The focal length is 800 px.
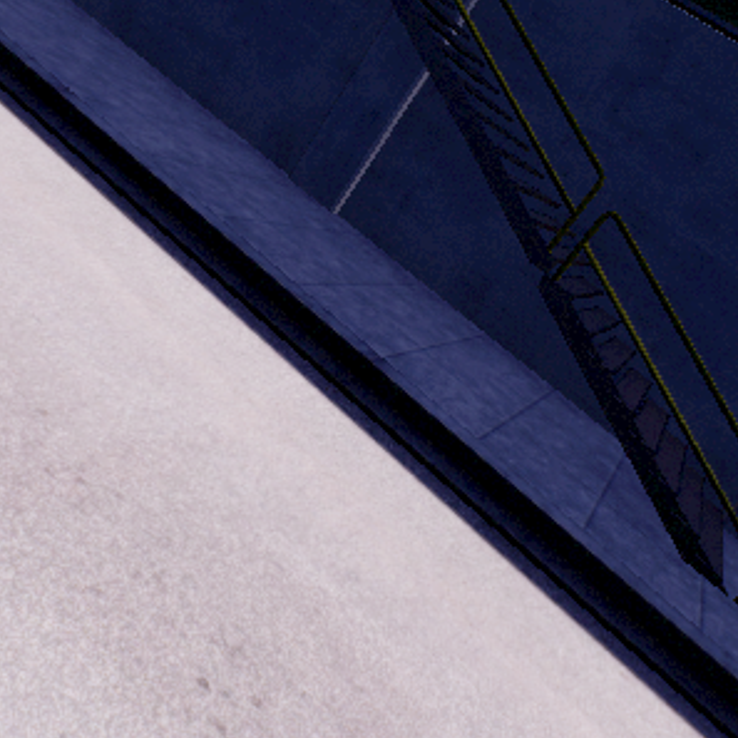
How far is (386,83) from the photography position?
11778 mm

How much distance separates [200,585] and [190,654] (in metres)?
0.47

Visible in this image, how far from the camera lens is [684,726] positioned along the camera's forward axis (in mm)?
6146

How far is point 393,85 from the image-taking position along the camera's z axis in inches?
462

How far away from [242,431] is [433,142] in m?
7.42

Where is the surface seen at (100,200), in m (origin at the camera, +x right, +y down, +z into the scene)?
(-2.69, -1.69, 7.75)

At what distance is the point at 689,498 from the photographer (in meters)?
9.47

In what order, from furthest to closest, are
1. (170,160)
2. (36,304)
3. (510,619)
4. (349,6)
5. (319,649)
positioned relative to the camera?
1. (349,6)
2. (170,160)
3. (510,619)
4. (36,304)
5. (319,649)

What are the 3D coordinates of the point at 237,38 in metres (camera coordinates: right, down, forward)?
(-2.20, -5.49, 12.91)

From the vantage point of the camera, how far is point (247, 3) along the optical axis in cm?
1278

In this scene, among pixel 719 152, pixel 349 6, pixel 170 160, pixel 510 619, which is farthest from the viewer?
pixel 349 6

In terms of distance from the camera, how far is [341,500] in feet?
19.0

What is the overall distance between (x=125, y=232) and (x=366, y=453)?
124 inches

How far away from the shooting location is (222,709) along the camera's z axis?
3.60 meters

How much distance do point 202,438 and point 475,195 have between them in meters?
7.50

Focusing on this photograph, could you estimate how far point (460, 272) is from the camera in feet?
38.9

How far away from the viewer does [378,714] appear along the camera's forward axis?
13.8 ft

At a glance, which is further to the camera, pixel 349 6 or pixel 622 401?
pixel 349 6

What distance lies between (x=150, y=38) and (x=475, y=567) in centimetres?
1138

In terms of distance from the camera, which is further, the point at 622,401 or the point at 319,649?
the point at 622,401

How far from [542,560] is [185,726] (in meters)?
4.14

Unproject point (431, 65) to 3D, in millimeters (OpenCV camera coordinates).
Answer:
(690, -3473, 9025)
